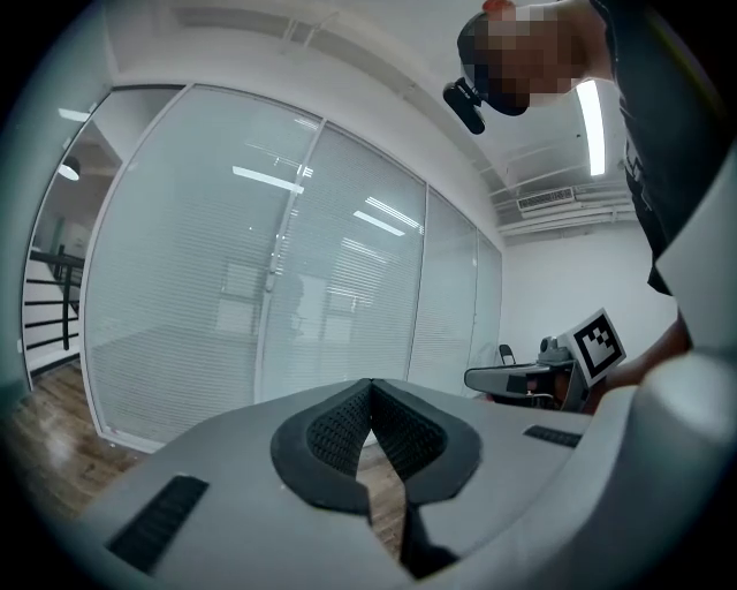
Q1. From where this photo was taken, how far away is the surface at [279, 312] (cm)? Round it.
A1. 89

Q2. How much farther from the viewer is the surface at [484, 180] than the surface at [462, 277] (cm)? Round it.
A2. 62

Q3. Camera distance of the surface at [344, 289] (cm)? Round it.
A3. 111

